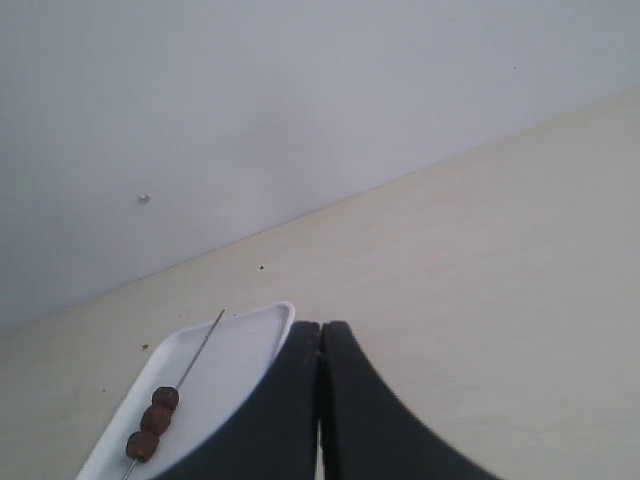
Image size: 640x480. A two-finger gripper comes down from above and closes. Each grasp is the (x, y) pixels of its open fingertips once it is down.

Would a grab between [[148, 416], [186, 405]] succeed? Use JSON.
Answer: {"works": true}

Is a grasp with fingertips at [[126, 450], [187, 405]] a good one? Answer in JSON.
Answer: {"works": true}

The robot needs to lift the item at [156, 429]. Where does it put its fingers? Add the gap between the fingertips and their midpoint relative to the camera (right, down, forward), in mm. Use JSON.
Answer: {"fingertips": [[131, 469], [184, 389]], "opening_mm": 84, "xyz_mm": [-148, 191, 463]}

